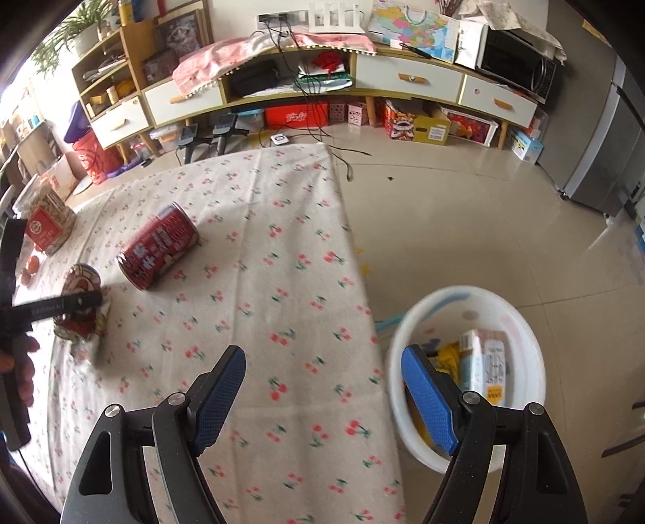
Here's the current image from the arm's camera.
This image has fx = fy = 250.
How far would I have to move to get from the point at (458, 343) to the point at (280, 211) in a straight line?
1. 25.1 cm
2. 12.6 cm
1
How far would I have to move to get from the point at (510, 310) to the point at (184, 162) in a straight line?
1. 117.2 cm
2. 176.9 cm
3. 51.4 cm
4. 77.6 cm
1
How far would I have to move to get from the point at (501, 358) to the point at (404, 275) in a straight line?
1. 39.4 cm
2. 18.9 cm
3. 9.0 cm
1
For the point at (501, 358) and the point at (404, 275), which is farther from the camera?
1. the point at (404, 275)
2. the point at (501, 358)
1
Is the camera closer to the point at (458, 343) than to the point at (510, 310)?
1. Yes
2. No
2
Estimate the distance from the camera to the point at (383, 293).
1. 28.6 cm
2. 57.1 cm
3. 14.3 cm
2
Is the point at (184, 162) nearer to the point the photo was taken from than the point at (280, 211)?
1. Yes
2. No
2
